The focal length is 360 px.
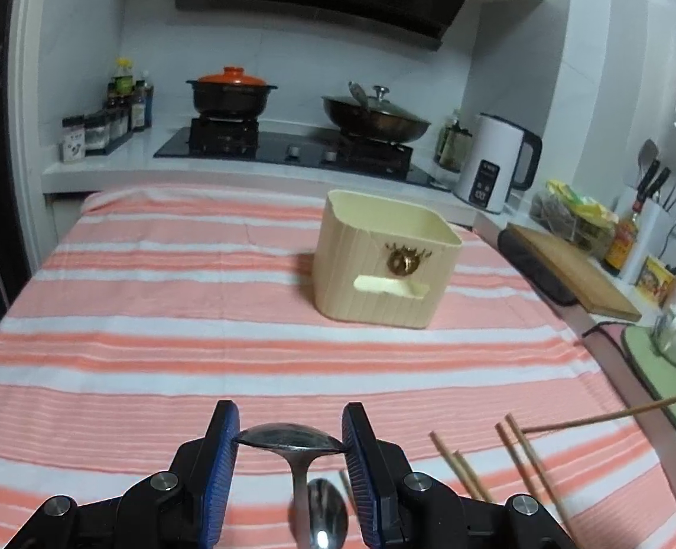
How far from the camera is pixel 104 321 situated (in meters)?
0.34

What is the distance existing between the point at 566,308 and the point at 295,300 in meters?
0.49

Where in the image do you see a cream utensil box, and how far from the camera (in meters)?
(383, 259), 0.412 meters

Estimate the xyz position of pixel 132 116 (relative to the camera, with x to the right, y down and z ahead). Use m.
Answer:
(-0.624, -0.525, 0.947)

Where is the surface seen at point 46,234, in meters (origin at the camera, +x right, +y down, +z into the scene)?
(-0.649, -0.114, 0.630)

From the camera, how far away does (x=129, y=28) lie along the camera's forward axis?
885 millimetres

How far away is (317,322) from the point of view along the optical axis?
0.43 meters

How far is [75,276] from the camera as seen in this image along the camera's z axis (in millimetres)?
401

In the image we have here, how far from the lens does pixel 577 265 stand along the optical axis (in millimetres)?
675

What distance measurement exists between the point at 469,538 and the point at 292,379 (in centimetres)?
30.8

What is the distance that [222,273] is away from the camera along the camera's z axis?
18.87 inches

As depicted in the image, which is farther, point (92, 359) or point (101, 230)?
point (101, 230)

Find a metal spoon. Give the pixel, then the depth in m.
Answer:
(289, 438), 0.083 m

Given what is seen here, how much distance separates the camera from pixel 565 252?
0.73 m

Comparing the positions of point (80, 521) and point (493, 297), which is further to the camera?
point (493, 297)

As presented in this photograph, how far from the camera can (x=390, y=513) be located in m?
0.06

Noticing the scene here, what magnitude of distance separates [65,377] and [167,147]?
702 millimetres

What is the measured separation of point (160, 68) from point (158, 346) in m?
1.11

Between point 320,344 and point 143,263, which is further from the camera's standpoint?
point 143,263
